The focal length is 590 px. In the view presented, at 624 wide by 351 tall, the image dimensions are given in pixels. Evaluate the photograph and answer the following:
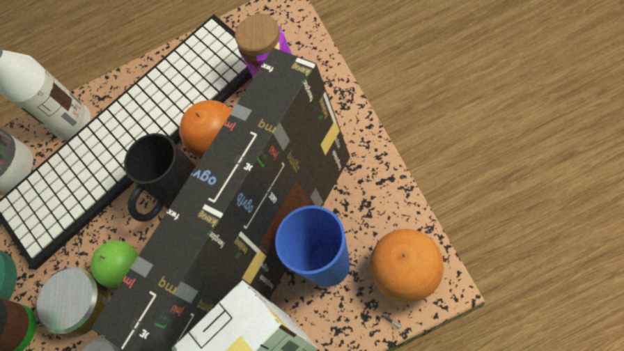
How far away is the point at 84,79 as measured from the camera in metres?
2.11

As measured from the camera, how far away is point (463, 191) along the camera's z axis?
1.65 m

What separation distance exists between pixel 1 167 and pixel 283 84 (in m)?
0.49

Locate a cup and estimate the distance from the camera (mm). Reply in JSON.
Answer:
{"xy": [314, 245], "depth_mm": 721}

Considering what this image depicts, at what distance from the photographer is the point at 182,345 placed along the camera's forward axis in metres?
0.54

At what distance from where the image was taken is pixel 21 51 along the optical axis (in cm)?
223.7

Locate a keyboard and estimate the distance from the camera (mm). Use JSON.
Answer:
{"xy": [108, 137], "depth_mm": 855}

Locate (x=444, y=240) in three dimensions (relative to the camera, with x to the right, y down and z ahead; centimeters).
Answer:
(15.8, 7.8, 70.7)

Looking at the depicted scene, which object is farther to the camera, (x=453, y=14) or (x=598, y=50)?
(x=453, y=14)

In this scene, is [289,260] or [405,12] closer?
[289,260]

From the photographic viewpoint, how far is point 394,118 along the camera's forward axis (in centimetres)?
178.3

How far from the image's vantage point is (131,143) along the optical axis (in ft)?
2.76

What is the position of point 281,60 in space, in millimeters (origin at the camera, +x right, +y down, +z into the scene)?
(-31, -115, 593)

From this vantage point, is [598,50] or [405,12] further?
[405,12]

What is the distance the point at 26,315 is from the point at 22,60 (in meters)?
0.33

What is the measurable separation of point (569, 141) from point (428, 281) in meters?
1.18

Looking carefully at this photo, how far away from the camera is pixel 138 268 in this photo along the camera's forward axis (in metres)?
0.53

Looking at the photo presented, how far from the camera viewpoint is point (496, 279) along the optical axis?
5.020 ft

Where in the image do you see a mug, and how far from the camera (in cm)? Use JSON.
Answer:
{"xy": [151, 166], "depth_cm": 79.0}

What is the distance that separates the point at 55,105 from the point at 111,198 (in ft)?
0.50

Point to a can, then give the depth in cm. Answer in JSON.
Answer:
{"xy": [70, 302], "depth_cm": 74.1}
